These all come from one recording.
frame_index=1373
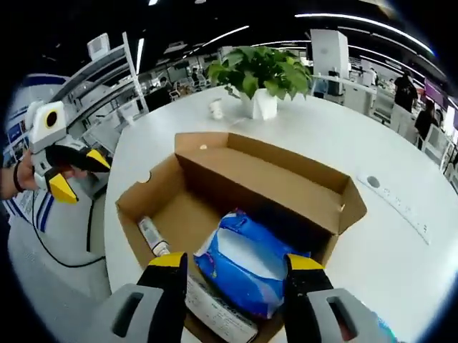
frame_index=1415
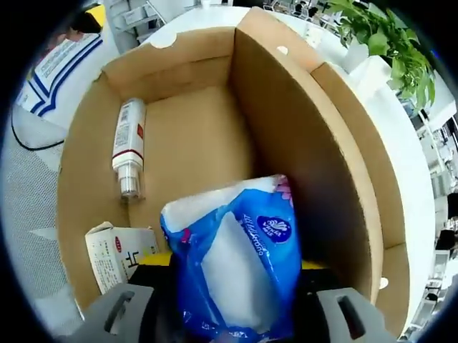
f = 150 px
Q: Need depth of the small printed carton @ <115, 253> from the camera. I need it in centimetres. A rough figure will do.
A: 6
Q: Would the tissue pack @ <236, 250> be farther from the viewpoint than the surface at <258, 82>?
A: no
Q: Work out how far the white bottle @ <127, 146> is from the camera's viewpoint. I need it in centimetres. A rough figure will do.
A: 11
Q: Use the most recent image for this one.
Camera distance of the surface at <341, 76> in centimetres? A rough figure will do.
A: 14
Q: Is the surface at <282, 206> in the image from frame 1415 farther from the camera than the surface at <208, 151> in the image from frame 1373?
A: no
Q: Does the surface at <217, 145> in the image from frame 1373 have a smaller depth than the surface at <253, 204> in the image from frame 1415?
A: no
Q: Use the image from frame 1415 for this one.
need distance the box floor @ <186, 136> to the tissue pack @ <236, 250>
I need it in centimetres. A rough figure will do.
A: 12
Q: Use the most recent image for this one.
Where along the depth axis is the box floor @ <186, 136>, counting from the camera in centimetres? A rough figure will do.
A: 15
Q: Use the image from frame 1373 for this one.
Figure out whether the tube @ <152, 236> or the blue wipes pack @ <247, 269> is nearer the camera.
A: blue wipes pack
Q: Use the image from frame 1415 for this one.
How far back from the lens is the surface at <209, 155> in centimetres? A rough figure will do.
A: 14
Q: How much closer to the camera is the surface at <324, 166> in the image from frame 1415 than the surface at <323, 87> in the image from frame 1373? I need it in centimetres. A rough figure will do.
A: 273
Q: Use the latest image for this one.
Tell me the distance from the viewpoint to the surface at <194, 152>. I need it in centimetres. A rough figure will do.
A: 14
